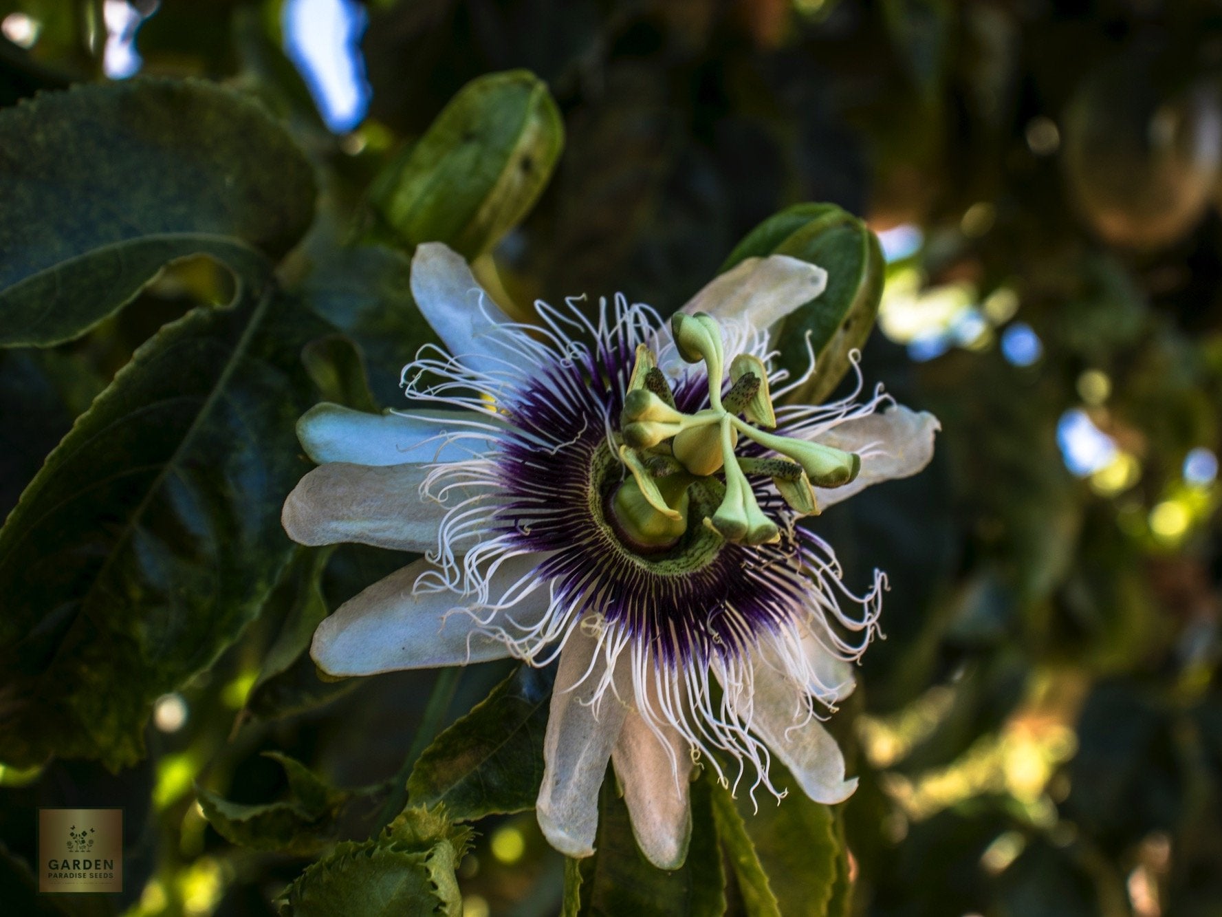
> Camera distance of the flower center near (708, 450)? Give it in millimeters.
Approx. 198 millimeters
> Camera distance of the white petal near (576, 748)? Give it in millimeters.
Approx. 195 millimeters
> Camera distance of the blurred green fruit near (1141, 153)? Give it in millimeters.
Approx. 451 millimeters
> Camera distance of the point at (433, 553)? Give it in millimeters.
Approx. 199 millimeters
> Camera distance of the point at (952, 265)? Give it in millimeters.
Approx. 523 millimeters
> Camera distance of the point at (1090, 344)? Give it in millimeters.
Approx. 473 millimeters
